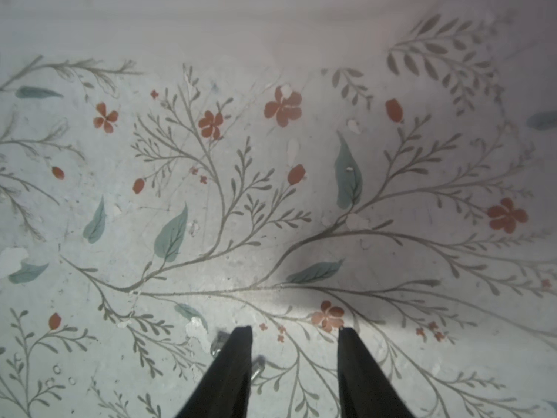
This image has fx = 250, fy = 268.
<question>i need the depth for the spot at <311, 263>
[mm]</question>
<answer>It's about 121 millimeters away.</answer>
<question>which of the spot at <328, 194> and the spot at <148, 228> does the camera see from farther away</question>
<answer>The spot at <148, 228> sits farther back.</answer>
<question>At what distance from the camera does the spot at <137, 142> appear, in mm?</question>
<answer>Estimated at 131 millimeters.</answer>
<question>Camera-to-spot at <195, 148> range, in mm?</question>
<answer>Estimated at 125 millimeters.</answer>
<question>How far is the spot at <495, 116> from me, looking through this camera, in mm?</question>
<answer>Approximately 95 millimeters.</answer>
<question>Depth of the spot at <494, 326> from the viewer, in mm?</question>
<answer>108 millimeters, roughly.</answer>
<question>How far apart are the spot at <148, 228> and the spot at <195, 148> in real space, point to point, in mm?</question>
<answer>approx 49 millimeters</answer>
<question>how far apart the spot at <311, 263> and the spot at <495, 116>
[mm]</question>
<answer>About 97 millimeters apart.</answer>
